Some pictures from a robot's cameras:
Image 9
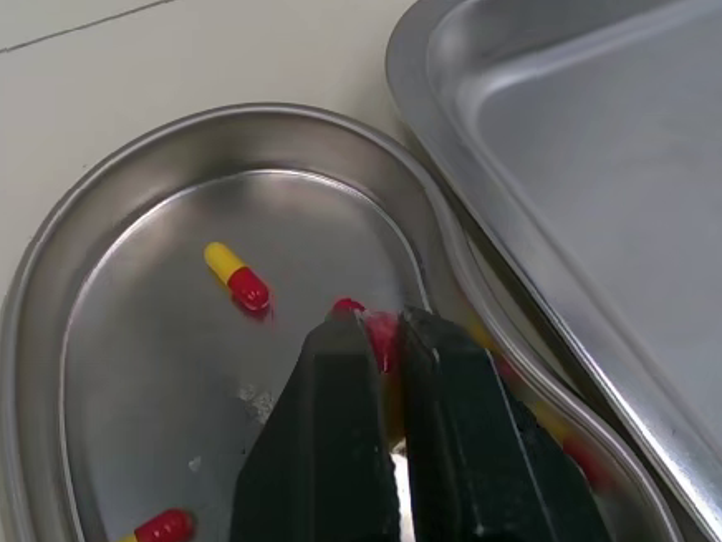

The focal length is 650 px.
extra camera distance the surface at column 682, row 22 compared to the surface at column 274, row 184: 5.9 centimetres
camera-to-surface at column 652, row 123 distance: 20.7 centimetres
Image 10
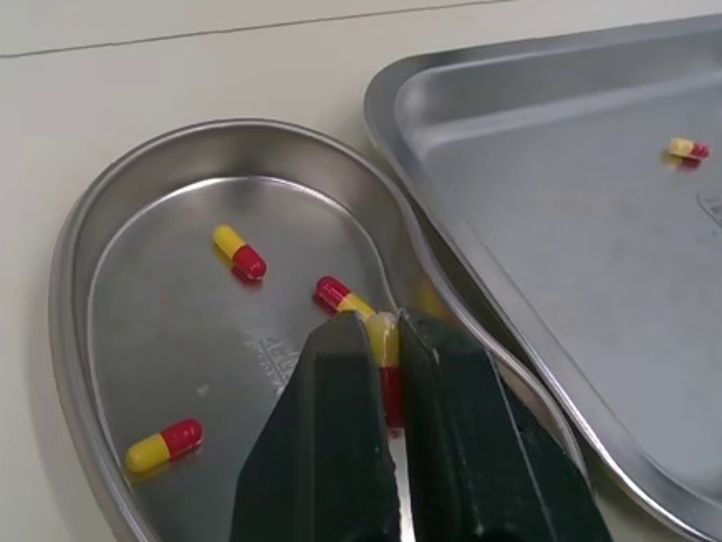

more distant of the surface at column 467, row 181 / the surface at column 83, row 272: The surface at column 467, row 181
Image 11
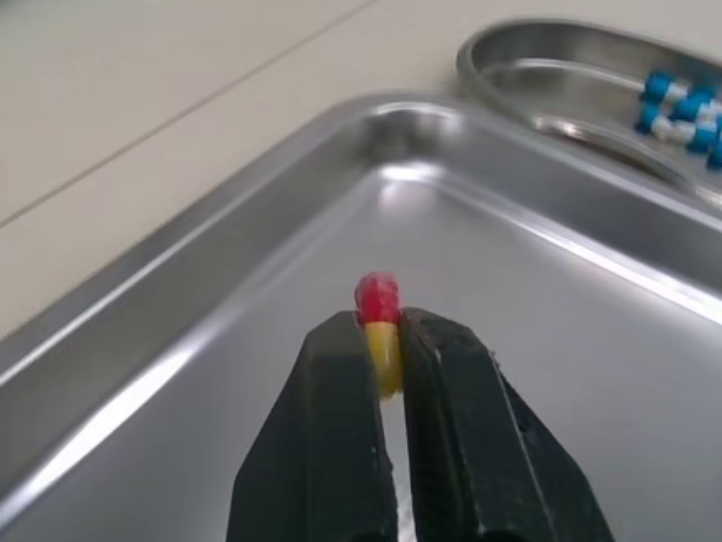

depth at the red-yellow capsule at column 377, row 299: 10.6 centimetres
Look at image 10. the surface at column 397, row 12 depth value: 32.1 centimetres
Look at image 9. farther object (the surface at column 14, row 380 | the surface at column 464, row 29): The surface at column 464, row 29
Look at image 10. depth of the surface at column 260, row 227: 21.0 centimetres
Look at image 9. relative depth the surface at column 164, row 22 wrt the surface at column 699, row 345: 5.2 centimetres
